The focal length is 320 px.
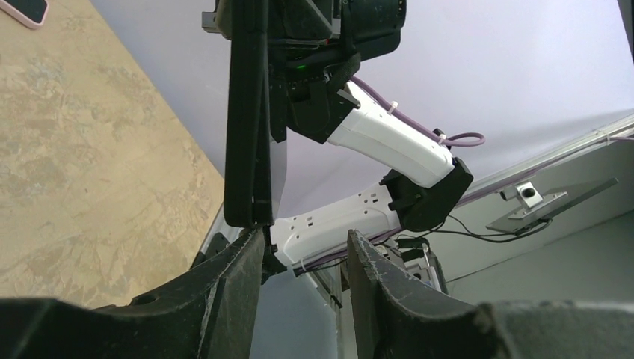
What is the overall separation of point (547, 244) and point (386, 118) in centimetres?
315.9

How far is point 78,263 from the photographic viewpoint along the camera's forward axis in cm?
36.9

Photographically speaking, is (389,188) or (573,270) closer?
(389,188)

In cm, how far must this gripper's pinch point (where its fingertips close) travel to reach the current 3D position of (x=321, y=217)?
35.3

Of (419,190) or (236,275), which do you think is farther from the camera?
(419,190)

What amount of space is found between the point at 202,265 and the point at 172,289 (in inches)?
0.75

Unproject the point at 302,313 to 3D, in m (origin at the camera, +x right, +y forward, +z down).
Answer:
(-0.051, 0.834, 0.342)

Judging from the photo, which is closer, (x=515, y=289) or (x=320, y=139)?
(x=320, y=139)

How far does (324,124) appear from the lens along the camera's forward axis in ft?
1.034

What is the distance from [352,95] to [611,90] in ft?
2.385

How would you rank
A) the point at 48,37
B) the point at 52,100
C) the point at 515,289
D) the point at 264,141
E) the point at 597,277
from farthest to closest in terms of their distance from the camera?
the point at 515,289
the point at 597,277
the point at 48,37
the point at 52,100
the point at 264,141

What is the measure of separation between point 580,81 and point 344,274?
3.322 feet

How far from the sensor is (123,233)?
442 millimetres

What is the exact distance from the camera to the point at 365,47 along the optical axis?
0.285m

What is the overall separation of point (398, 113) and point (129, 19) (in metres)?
0.584

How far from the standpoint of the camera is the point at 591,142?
72.5cm

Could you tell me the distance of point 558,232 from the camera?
106.92 inches

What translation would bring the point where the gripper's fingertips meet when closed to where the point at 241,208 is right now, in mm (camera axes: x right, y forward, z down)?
(-24, -18, -14)

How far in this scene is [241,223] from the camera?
133 millimetres

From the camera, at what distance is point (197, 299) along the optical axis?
7.2 centimetres

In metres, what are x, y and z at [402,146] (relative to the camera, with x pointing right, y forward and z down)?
(0.095, 0.378, -0.041)

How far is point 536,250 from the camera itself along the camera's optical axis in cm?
282.8

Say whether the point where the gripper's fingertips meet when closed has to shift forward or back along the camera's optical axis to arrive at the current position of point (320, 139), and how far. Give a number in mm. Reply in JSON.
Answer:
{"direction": "forward", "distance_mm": 192}

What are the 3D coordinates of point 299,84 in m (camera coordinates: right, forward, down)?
(-0.020, 0.283, -0.086)

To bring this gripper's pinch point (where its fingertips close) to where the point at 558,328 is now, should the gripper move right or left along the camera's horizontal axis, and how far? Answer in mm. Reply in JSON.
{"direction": "right", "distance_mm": 32}

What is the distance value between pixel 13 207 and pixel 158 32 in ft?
1.474

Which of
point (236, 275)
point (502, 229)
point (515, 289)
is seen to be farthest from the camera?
point (515, 289)
